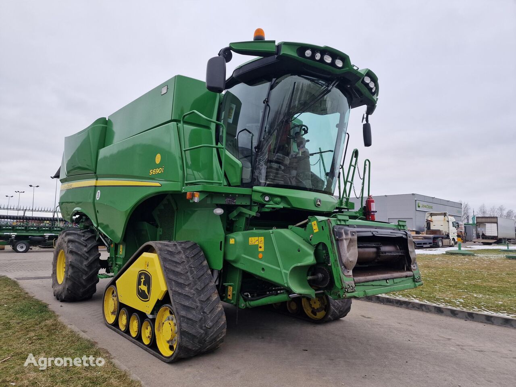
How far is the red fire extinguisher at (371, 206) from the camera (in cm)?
525.0
